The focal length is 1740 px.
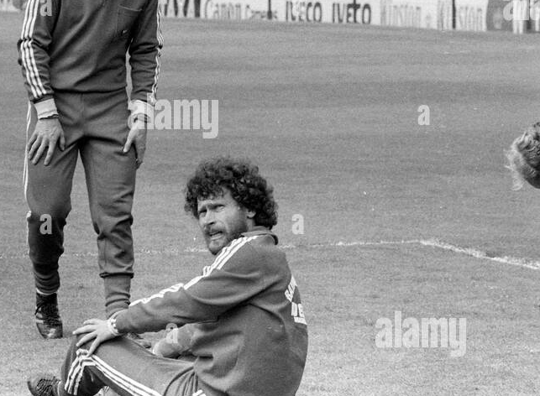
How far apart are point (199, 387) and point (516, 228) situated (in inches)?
236

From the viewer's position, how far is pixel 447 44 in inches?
1284

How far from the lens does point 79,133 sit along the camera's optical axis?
316 inches

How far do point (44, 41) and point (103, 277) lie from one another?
1.12 meters

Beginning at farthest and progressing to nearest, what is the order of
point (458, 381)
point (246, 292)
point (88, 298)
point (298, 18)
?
point (298, 18) → point (88, 298) → point (458, 381) → point (246, 292)

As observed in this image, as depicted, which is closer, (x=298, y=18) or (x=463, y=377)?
(x=463, y=377)

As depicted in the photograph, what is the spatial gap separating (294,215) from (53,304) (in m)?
4.41

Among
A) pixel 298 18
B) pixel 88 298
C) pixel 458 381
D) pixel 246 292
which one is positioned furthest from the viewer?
pixel 298 18

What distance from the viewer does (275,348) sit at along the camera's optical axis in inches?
247

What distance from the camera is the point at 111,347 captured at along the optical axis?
6516 mm

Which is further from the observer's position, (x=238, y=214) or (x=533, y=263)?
(x=533, y=263)

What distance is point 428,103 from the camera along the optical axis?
21338 mm

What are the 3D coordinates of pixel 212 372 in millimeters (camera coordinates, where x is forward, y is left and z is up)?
(6317, 210, -635)

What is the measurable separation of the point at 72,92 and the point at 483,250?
389cm

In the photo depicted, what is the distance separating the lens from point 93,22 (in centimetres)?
797

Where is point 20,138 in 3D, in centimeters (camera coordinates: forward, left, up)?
(1758, 254, 61)

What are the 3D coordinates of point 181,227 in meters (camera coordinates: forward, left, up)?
(11.93, 0.61, -0.21)

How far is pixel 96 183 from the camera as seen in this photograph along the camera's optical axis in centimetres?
805

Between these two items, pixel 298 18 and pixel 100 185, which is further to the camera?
pixel 298 18

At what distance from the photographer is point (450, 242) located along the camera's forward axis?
11.4m

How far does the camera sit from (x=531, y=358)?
25.9ft

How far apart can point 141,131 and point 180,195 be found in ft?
18.0

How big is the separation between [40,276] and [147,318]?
2.13 m
